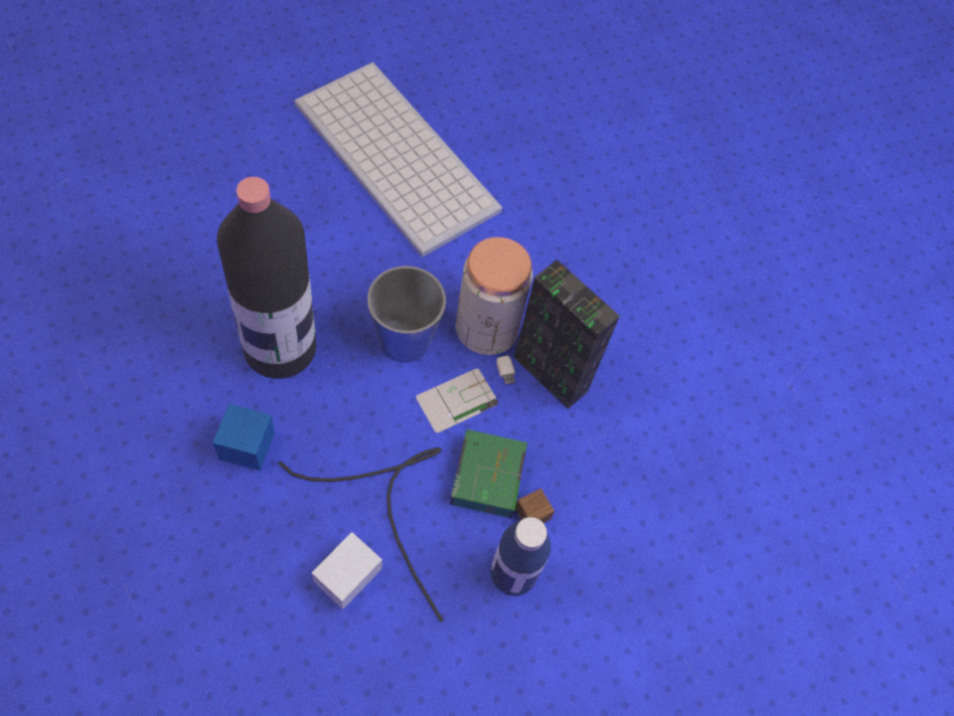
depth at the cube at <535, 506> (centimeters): 113.6
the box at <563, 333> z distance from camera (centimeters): 111.9
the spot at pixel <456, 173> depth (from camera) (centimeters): 135.9
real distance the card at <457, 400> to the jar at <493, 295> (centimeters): 15.5
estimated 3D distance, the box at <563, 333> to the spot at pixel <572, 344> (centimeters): 1.5
